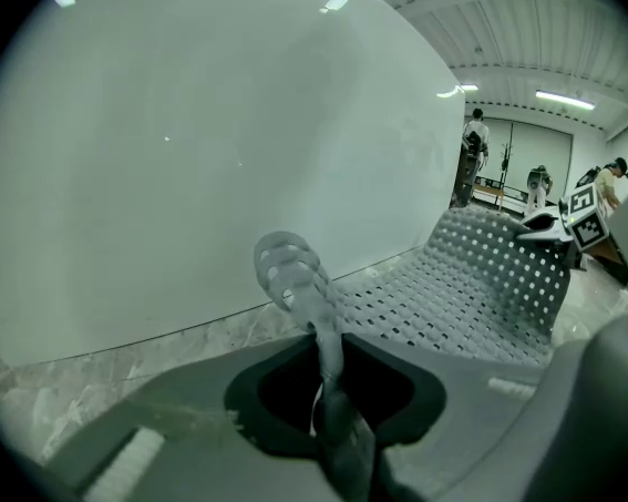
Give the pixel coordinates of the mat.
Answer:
(465,283)

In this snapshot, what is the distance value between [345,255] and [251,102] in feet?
0.894

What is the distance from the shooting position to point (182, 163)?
0.135m

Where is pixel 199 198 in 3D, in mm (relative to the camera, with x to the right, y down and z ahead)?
(-124, -56, 158)

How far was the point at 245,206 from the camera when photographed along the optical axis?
186mm

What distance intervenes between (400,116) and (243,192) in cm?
31.8

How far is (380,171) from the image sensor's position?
10.84 inches

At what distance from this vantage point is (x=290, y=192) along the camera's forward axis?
0.208m

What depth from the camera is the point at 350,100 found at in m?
0.190

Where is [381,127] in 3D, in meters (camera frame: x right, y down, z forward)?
(0.114, -0.215, 0.236)

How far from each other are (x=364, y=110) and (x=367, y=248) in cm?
25.7

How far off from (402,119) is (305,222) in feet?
0.938

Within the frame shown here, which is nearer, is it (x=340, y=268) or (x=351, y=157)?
(x=351, y=157)

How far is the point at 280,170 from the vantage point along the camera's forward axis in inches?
7.45

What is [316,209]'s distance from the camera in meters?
0.240

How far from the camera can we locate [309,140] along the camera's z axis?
0.191 m

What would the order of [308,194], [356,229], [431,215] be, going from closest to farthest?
[308,194], [356,229], [431,215]

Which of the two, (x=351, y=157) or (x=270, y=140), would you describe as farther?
(x=351, y=157)
